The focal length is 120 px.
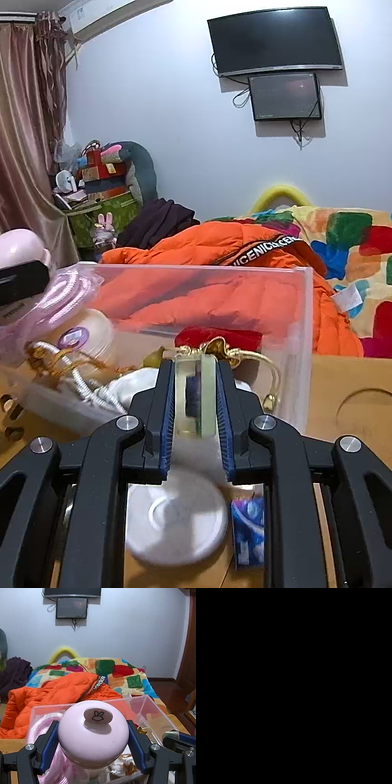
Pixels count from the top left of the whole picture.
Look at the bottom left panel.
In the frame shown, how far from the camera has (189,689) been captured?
182.0cm

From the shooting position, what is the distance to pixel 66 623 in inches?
57.91

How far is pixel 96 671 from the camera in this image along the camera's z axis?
3.096 feet

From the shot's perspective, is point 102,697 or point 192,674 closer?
point 102,697

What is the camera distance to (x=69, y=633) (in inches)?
61.05

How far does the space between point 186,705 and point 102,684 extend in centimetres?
178.6

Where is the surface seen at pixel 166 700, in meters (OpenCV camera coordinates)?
(1.043, 0.212, 1.670)

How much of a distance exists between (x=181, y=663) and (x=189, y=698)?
0.813 metres

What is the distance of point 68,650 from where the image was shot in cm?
164.1

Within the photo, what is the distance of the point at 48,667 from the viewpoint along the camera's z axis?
0.926 m

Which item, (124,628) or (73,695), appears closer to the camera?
(73,695)

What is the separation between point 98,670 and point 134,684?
31.6 cm

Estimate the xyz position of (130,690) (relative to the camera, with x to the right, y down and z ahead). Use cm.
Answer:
(19.5, 2.8, 72.9)

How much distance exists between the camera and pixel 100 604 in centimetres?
142.8

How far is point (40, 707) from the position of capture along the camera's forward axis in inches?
8.30

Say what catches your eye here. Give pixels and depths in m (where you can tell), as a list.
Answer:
- clear plastic bin (145, 706)
- round pink gadget (93, 738): 0.083 m
- orange jacket (52, 701)

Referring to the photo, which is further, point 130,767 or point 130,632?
point 130,632

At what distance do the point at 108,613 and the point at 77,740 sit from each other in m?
1.779
